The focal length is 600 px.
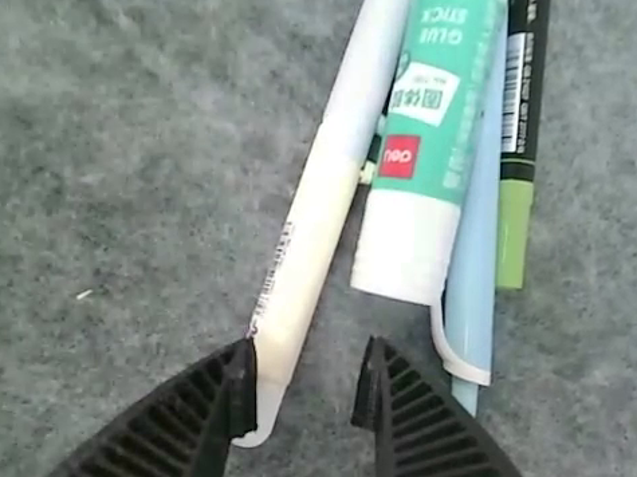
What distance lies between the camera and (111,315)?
128mm

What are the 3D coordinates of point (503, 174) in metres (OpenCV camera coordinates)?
(0.041, -0.014, 0.138)

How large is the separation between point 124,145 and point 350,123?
0.163 ft

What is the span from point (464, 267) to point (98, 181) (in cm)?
8.1

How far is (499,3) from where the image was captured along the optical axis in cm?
12.9

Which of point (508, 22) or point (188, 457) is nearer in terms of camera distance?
point (188, 457)

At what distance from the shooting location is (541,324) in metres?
0.151

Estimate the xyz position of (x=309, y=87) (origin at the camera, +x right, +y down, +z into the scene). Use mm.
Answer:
(-2, -35, 142)

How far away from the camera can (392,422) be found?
0.336 feet

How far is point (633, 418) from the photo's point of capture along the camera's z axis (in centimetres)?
15.5

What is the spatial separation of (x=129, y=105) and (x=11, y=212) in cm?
3.4

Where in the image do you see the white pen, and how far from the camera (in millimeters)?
(326, 196), 132 millimeters

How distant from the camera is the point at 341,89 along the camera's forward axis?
0.448 feet

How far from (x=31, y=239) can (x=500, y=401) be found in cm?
11.3

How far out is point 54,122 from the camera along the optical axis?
128mm

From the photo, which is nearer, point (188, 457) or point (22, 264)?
point (188, 457)

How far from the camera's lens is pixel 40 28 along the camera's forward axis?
129 mm

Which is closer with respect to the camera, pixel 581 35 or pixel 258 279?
pixel 258 279
